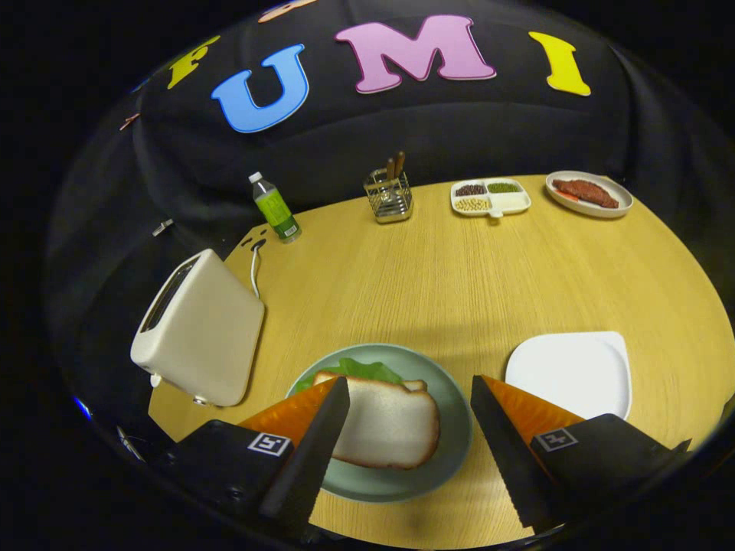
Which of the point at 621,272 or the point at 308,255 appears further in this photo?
the point at 308,255

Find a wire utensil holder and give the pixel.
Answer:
(388,195)

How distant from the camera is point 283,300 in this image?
450mm

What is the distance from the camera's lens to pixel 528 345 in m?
0.210

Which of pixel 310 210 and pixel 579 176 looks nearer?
pixel 579 176

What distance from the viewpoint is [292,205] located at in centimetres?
79.0

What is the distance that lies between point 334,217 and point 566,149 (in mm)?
698

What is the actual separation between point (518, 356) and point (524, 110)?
0.666m

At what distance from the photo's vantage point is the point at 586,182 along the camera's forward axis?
363mm

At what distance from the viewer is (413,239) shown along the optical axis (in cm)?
44.1

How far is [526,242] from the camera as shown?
0.327m

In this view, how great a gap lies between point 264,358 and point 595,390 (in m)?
0.434

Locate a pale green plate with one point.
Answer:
(451, 428)

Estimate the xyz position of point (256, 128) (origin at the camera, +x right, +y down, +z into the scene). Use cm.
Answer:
(-36.1, -50.1, 57.2)

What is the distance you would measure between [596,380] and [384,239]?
0.426 m

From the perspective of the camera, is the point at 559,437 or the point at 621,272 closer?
the point at 559,437

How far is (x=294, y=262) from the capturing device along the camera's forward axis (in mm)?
541

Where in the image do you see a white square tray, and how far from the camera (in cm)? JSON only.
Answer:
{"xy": [573, 373], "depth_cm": 16.3}

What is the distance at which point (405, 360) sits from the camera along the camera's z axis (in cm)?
23.8

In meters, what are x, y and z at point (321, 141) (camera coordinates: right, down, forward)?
(-0.147, -0.426, 0.601)

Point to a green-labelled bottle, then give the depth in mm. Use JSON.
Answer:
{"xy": [275, 208], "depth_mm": 570}

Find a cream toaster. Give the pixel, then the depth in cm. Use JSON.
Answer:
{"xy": [202, 329], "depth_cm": 26.4}
